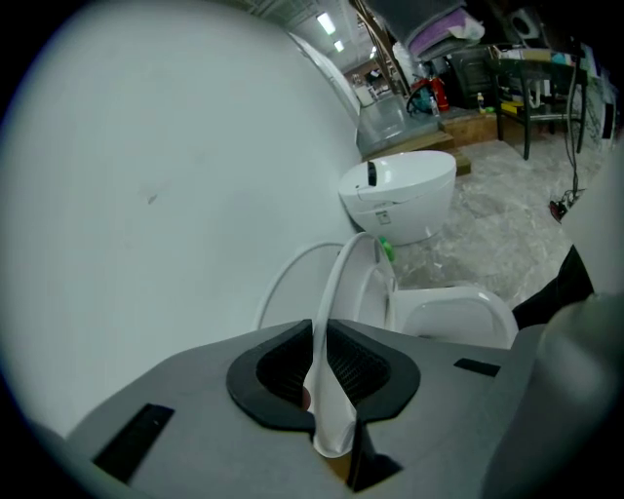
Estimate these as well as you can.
Distance of point (314, 156) from the lens?
About 700 mm

Where along the depth axis is point (366, 156), counting from the camera?
About 1526 mm

Point (313, 173) closer than 400 mm to the lens? Answer yes or no.
No

What's the distance from my viewpoint to point (343, 139)?
About 1202 mm

